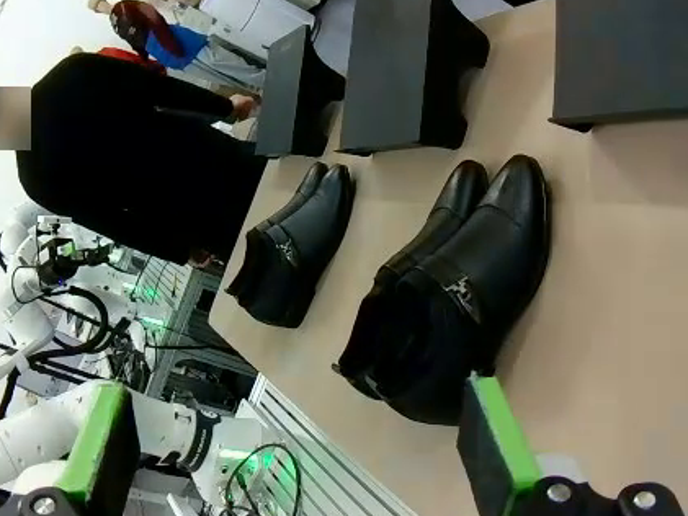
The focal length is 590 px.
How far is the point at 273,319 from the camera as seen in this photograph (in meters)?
0.890

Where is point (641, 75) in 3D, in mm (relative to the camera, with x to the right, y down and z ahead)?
(234, -137, 406)

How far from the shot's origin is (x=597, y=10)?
444 millimetres

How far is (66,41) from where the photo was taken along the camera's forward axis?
494.8 centimetres

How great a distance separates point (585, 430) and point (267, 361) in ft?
2.045

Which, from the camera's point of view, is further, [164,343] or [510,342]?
[164,343]

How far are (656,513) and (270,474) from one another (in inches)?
42.42

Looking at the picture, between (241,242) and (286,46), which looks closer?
(286,46)

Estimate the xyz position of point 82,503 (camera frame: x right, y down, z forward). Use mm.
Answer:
(-55, 54, 111)

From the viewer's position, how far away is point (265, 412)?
1.211m

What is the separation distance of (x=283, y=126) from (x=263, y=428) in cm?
61.0

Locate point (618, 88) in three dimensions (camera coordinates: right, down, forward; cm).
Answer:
(22.2, -13.1, 42.7)

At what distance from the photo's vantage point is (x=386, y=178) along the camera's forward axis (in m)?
0.839

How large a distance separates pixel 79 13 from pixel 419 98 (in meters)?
5.384

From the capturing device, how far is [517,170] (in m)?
0.549

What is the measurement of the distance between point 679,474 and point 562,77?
336 mm

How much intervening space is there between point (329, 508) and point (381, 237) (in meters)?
0.451

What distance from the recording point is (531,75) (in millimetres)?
632

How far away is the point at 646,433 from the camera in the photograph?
1.257ft

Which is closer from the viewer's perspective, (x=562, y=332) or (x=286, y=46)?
(x=562, y=332)

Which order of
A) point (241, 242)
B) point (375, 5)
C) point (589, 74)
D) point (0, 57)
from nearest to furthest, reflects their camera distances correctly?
point (589, 74), point (375, 5), point (241, 242), point (0, 57)

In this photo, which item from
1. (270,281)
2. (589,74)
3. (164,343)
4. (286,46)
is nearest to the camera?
(589,74)

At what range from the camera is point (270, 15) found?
13.779 ft
